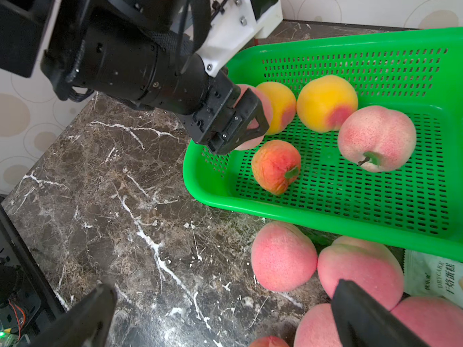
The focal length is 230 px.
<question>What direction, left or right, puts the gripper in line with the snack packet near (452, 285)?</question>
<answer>Right!</answer>
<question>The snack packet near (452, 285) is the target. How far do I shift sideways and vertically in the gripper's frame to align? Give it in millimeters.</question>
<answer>It's 235 millimeters right and 126 millimeters down.</answer>
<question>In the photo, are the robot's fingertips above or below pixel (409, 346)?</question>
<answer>In the photo, the robot's fingertips are above pixel (409, 346).</answer>
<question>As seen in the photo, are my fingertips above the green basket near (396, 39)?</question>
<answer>No.</answer>
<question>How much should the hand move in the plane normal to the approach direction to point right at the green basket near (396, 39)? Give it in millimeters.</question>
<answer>Move 222 millimeters right and 89 millimeters up.</answer>
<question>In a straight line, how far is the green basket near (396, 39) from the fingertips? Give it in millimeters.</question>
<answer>My estimate: 367 millimeters.</answer>
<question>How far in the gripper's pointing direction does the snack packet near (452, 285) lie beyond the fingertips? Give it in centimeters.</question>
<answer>10 centimeters more.</answer>
